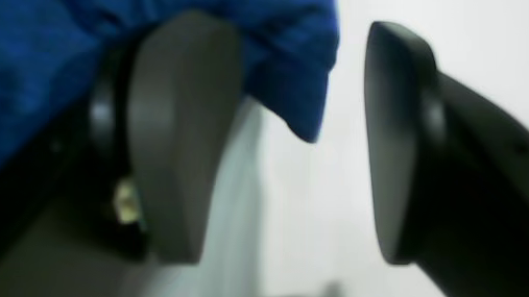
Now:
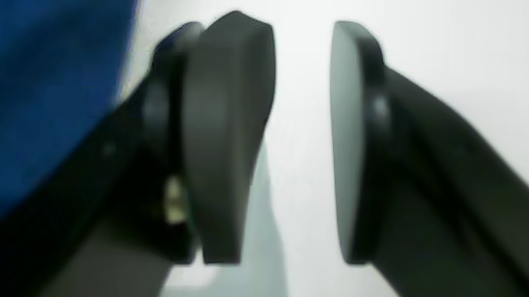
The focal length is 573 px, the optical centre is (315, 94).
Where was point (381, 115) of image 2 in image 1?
on the gripper
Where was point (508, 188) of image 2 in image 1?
on the gripper
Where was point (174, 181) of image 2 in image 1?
on the gripper
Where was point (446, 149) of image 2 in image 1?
on the gripper
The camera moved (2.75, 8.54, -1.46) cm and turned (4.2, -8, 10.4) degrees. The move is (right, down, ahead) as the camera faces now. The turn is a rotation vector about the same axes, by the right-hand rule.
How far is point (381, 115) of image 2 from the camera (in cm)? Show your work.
Match in image 1: it moves with the camera, so can't triangulate
Depth ≈ 8.7 cm
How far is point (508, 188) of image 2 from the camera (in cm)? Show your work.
Match in image 1: it moves with the camera, so can't triangulate
Depth ≈ 7.2 cm
